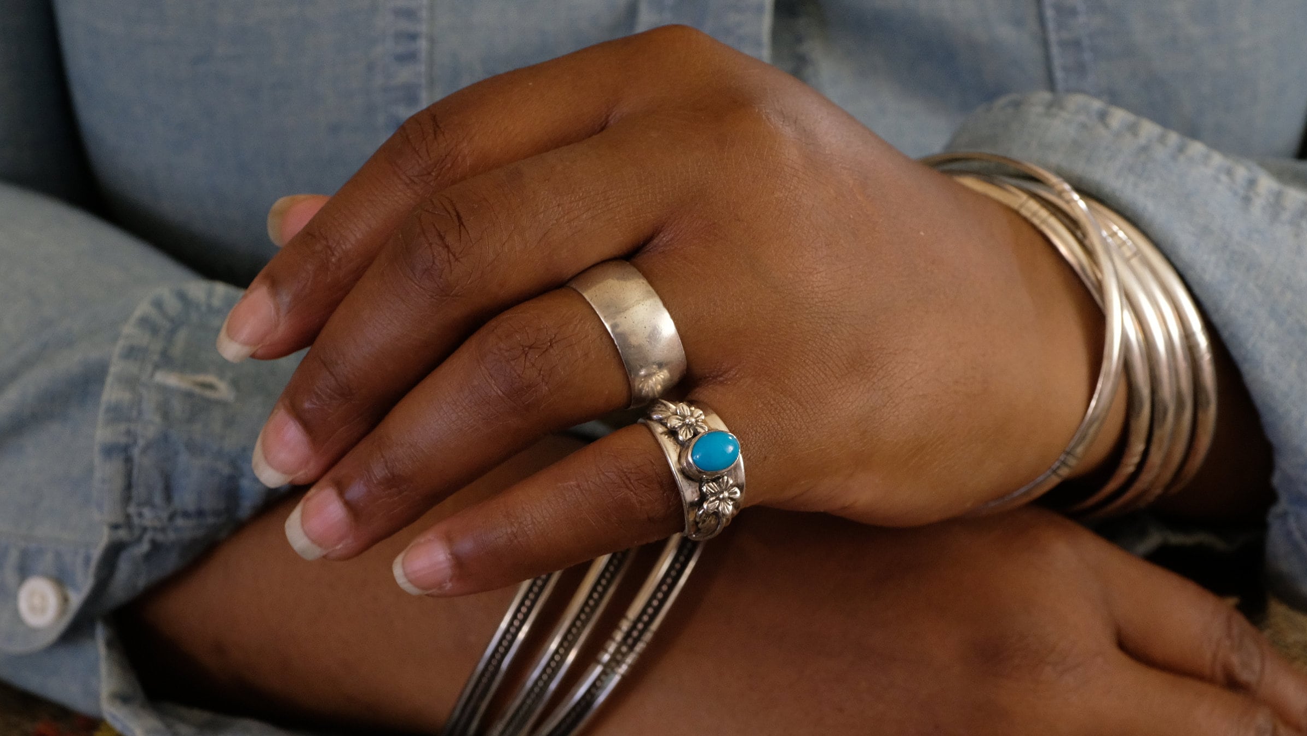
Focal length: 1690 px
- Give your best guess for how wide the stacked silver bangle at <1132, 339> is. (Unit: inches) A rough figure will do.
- 3 in
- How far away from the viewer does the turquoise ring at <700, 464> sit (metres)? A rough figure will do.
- 0.25 m
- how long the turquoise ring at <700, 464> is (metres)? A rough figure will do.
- 0.02 m
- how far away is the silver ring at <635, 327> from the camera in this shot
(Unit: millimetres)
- 249 mm
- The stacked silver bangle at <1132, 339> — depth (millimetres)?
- 311 mm
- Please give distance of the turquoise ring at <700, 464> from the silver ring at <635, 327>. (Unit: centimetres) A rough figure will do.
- 2 cm
